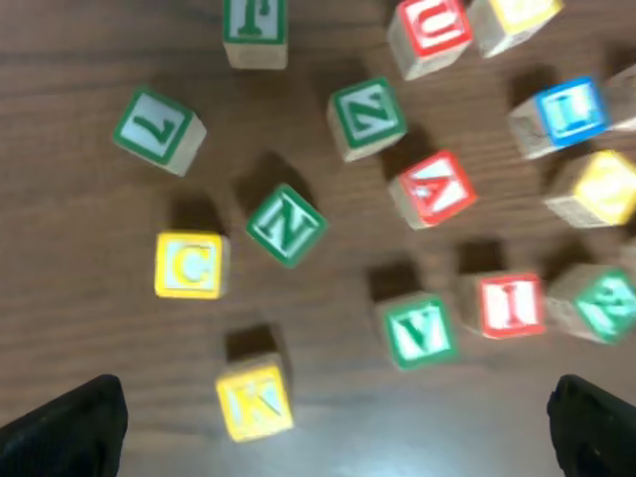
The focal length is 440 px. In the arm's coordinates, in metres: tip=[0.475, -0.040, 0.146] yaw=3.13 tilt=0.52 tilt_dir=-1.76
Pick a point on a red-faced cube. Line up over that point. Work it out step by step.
Red-faced cube: pixel (431, 190)
Spot straight below the gripper: (304, 320)
Gap right in the image ~ 0.060 m
Gap up in the image ~ 0.067 m
Image right, in the arm's axes = (cos(yaw), sin(yaw)) = (cos(3.13), sin(3.13)) = (-1.000, 0.012)
Image up, in the arm's axes = (-sin(yaw), cos(yaw)) = (-0.012, -1.000)
Move = gap right * image right + gap up * image up = 0.060 * (-1.000, 0.012) + 0.067 * (-0.012, -1.000) = (-0.061, -0.066) m
Goal = tip + move = (0.475, -0.040) + (-0.061, -0.066) = (0.414, -0.106) m
Length of the move = sqrt((-0.061)**2 + (-0.066)**2) = 0.090 m
Lined up to begin with (within 0.02 m)? 0.090 >= 0.02, so no
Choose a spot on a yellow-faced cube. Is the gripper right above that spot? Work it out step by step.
Yellow-faced cube: pixel (192, 252)
Spot straight below the gripper: (304, 320)
Gap right in the image ~ -0.054 m
Gap up in the image ~ 0.035 m
Image right, in the arm's axes = (cos(yaw), sin(yaw)) = (cos(3.13), sin(3.13)) = (-1.000, 0.012)
Image up, in the arm's axes = (-sin(yaw), cos(yaw)) = (-0.012, -1.000)
Move = gap right * image right + gap up * image up = -0.054 * (-1.000, 0.012) + 0.035 * (-0.012, -1.000) = (0.054, -0.036) m
Goal = tip + move = (0.475, -0.040) + (0.054, -0.036) = (0.529, -0.076) m
Length of the move = sqrt(0.054**2 + (-0.036)**2) = 0.065 m
Lined up (within 0.02 m)? 0.065 >= 0.02, so no
